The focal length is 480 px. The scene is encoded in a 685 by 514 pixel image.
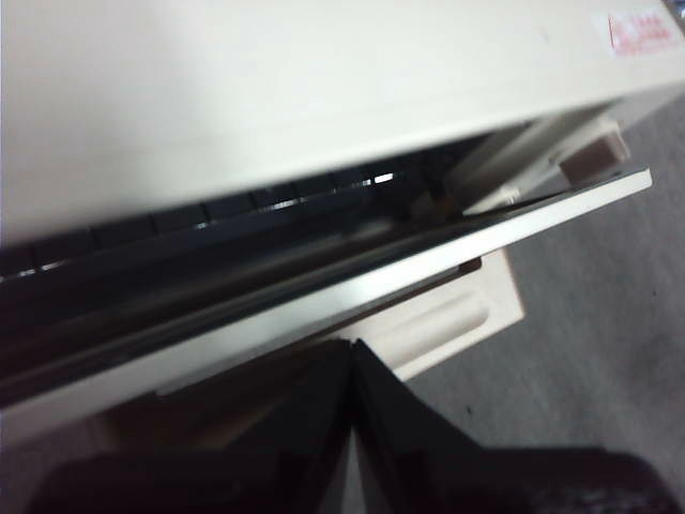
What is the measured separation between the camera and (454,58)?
15.7cm

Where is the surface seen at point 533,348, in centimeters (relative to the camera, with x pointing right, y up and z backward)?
(14.3, -7.1, -38.1)

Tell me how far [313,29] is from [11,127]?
0.267 ft

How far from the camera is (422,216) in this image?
0.925 feet

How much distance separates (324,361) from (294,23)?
9.5 centimetres

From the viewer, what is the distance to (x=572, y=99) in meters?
0.170

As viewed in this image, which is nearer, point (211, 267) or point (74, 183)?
point (74, 183)

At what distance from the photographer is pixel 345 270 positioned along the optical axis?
12.4 centimetres

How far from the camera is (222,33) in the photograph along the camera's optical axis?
130mm

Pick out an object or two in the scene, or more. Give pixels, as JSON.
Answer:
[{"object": "beige handle", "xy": [438, 321]}]

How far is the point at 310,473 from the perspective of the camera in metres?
0.076

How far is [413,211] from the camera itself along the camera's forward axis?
11.09 inches

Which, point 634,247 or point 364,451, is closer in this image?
point 364,451

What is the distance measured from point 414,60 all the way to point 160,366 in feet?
0.374

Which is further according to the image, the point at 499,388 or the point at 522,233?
the point at 499,388

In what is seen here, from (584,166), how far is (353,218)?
4.72 inches

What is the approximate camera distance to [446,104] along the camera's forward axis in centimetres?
14.9

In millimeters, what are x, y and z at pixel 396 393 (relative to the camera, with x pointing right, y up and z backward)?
(9, -28, -99)
